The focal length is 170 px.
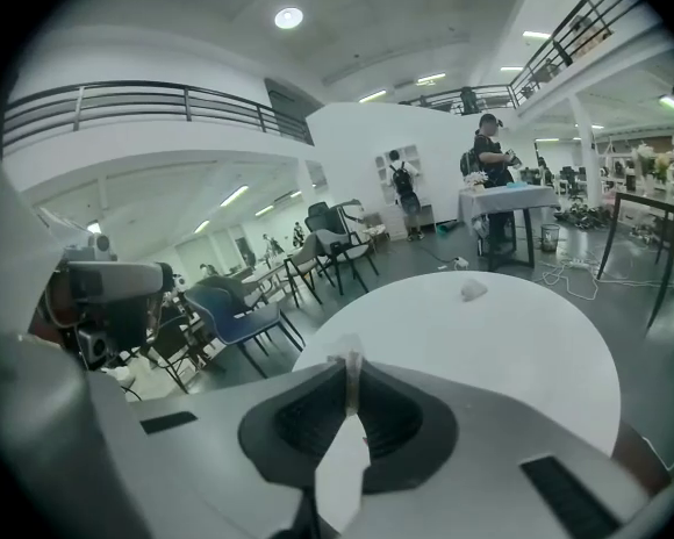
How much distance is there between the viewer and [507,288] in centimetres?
27.7

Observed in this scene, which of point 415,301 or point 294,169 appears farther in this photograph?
point 294,169

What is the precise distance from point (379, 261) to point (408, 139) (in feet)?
9.75

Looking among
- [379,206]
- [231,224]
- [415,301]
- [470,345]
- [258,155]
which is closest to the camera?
[470,345]

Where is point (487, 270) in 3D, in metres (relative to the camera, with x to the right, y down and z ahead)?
(1.580, 0.001, 1.478)

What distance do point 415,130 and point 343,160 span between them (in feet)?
6.11

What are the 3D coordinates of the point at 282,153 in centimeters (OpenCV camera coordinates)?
(-113.8, -236.7, 318.6)

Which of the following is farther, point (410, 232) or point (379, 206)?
point (379, 206)

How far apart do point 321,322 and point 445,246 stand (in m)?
2.20

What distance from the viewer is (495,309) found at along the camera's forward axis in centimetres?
25.3

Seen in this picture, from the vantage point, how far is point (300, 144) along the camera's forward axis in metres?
3.65

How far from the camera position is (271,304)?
1.39 meters

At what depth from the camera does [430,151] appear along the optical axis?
10.393 feet

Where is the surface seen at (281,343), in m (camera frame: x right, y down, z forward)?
(-0.544, 0.715, 1.605)

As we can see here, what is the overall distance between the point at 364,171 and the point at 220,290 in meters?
3.97

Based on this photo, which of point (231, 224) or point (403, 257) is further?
point (231, 224)

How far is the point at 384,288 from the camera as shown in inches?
18.63

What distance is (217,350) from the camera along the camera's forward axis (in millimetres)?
1810

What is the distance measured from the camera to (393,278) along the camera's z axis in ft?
6.89

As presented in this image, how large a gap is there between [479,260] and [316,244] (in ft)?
6.44

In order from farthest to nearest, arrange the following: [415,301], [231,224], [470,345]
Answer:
[231,224] > [415,301] > [470,345]

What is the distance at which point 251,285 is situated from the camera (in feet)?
8.26

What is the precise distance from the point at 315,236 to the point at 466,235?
264.0cm
